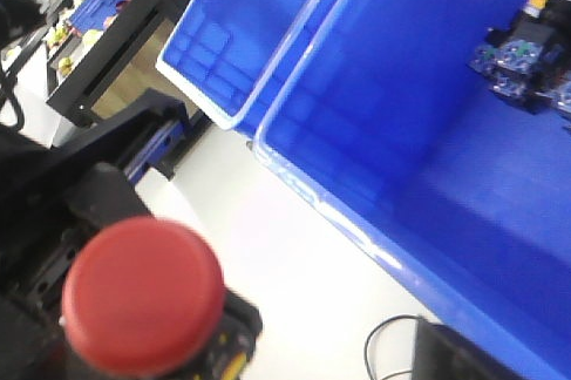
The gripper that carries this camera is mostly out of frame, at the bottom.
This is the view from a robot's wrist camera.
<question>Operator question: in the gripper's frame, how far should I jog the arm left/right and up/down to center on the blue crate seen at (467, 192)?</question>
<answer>0.198 m to the right, 0.084 m down</answer>
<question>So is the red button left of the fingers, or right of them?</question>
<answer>Left</answer>
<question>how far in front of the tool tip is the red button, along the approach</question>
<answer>Around 0.018 m</answer>
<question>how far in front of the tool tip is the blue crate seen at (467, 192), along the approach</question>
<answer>Around 0.371 m</answer>
